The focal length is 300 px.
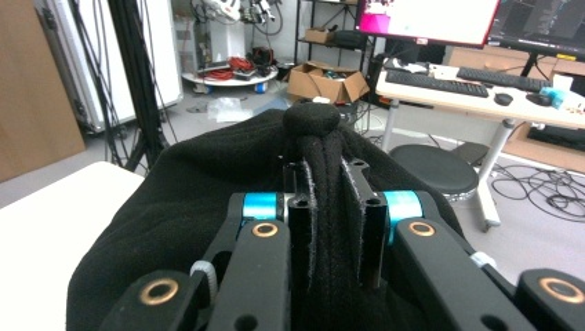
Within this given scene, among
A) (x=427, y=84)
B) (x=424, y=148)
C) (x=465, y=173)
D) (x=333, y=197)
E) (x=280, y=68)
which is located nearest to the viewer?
(x=333, y=197)

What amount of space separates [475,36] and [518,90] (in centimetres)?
31.8

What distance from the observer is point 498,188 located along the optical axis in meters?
1.801

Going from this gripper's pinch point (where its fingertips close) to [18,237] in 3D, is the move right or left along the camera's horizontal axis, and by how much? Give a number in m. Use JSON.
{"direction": "left", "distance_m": 0.479}

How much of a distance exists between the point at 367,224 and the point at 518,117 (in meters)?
1.401

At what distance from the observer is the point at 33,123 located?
1563 mm

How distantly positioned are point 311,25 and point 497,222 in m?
2.432

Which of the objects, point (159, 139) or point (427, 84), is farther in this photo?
point (159, 139)

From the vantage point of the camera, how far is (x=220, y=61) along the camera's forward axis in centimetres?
288.3

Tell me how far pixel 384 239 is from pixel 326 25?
322.3cm

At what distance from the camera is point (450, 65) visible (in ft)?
6.818

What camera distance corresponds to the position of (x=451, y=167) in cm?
105.2

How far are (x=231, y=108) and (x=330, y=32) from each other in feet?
3.973

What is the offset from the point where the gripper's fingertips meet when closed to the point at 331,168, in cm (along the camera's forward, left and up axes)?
(0.0, -0.6, 0.5)

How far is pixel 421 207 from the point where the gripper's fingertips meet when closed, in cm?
4.1

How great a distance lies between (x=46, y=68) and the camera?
59.95 inches

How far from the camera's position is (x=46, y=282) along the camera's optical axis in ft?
1.460

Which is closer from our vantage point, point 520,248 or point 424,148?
point 424,148

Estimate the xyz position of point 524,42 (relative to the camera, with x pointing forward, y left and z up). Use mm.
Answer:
(1361, -1065, 563)

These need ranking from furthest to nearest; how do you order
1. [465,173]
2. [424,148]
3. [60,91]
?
[60,91] → [424,148] → [465,173]

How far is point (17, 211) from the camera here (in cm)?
56.5

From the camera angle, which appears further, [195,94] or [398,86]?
[195,94]

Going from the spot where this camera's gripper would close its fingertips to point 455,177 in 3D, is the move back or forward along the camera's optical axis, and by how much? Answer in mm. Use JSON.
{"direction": "forward", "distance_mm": 893}

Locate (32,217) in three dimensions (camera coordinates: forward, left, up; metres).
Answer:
(0.553, 0.483, -0.097)

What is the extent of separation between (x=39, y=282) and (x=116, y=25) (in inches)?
40.84

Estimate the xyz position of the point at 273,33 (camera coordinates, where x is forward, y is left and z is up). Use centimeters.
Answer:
(314.0, 19.2, 137.8)

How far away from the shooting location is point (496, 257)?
1347 millimetres
